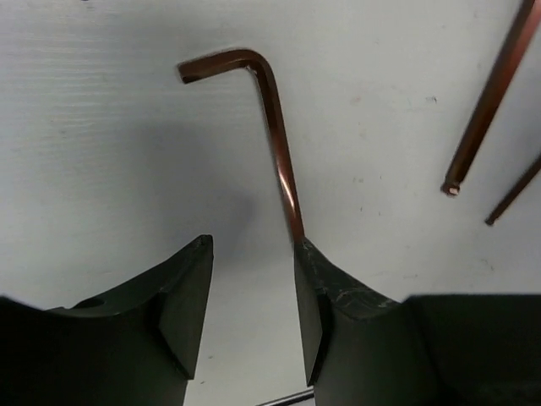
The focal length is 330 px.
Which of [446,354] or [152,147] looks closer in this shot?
[446,354]

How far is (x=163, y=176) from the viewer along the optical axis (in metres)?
0.17

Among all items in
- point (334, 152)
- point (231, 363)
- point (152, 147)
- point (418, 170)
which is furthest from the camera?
point (231, 363)

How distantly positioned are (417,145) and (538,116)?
3.71 inches

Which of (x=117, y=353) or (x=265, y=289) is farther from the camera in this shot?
(x=265, y=289)

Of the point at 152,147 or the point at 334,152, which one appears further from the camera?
the point at 334,152

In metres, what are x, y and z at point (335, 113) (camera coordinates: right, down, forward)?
(0.038, -0.049, 0.176)

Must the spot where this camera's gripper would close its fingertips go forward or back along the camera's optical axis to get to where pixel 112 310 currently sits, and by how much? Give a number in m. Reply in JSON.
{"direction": "back", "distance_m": 0.083}

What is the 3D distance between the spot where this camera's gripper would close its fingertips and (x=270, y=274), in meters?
0.09

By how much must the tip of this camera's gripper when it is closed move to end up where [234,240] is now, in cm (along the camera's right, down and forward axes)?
(-1.3, 0.4, 5.5)

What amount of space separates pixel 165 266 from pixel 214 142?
79mm

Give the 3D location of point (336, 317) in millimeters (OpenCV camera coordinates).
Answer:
(15, 22, 66)

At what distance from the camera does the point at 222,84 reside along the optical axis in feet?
0.49

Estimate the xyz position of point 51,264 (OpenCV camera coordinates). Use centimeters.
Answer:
(-11.4, 3.1, 17.6)

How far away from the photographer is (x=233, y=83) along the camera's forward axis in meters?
0.15

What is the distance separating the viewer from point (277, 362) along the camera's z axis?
0.977 ft

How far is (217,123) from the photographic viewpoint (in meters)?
0.16

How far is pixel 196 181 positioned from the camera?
0.572ft

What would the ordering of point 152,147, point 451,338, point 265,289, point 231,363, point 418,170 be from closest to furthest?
point 451,338 < point 152,147 < point 418,170 < point 265,289 < point 231,363

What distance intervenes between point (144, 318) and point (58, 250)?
13.0 centimetres

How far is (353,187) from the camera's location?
20.9 centimetres

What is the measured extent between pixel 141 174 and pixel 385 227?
16.9 centimetres

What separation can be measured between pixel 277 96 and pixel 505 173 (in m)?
0.20

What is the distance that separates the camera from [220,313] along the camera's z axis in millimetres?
238

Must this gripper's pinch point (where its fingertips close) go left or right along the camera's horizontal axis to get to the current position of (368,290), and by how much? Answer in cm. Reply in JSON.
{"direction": "right", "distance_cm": 3.2}

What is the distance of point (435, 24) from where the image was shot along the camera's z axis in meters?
0.17
